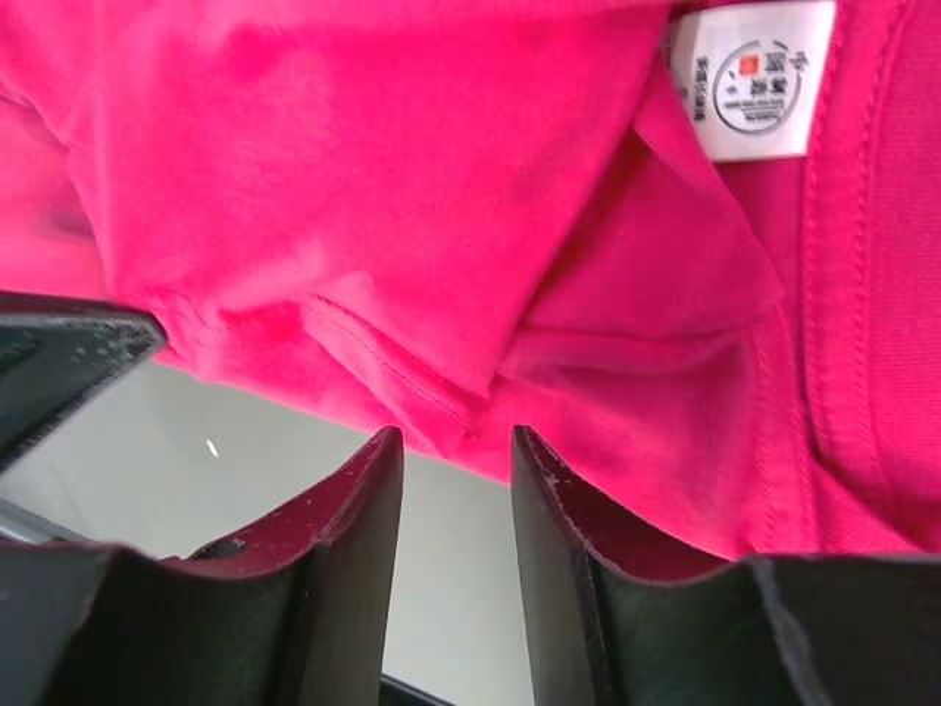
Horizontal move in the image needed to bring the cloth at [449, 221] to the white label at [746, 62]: right.
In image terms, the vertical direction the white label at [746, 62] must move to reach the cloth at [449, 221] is down.
